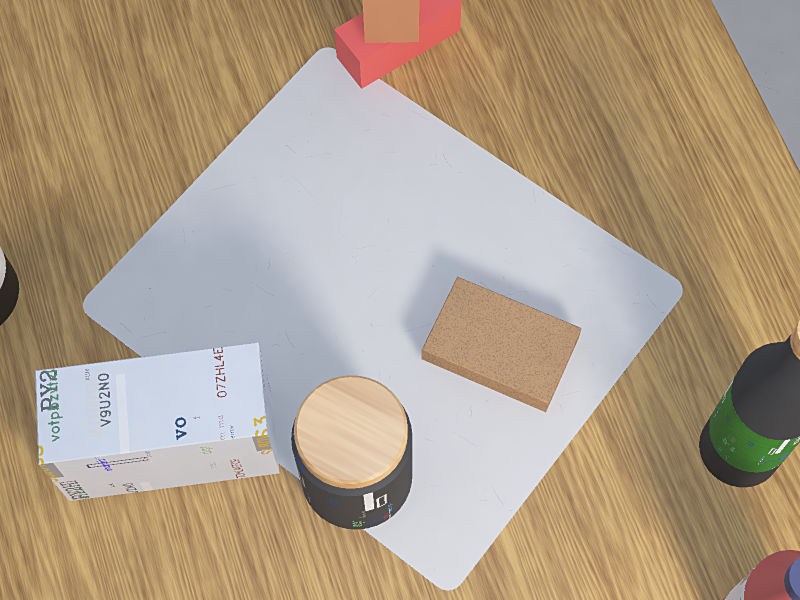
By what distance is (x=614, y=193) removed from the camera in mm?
1132

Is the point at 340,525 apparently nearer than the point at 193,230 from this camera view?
Yes

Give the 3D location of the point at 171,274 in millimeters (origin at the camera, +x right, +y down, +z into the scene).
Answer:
(-178, -20, 1106)

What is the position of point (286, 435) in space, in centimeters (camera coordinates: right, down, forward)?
(-8.4, 10.0, 105.4)

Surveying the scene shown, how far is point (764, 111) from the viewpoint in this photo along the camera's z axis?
116.0 cm

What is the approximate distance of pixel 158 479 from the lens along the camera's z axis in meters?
1.016

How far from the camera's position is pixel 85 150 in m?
1.151

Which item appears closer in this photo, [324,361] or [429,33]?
[324,361]

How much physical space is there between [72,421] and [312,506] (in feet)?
0.592

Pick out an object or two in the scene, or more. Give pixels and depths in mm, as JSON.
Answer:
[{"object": "block", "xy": [397, 54], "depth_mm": 1159}]

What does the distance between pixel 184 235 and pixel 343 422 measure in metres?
0.262

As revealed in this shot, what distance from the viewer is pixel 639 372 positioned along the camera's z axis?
107.3 centimetres

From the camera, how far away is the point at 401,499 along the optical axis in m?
1.008

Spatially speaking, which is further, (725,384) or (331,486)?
(725,384)

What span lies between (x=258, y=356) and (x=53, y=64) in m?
0.366

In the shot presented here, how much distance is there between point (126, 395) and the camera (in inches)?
38.07

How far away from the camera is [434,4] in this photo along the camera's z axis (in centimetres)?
115.2

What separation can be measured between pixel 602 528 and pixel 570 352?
130 millimetres
